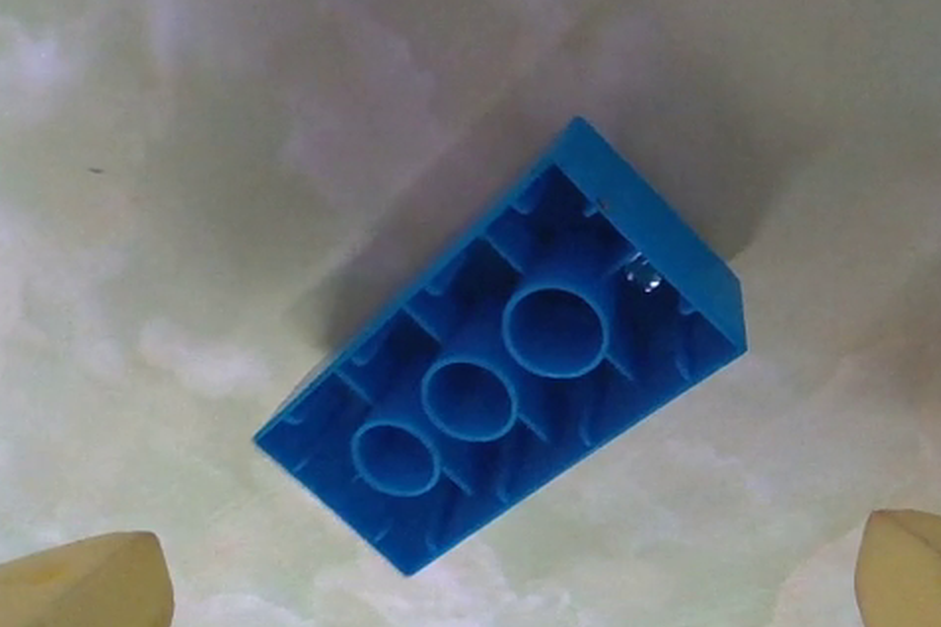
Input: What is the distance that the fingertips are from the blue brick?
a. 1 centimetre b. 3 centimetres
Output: b
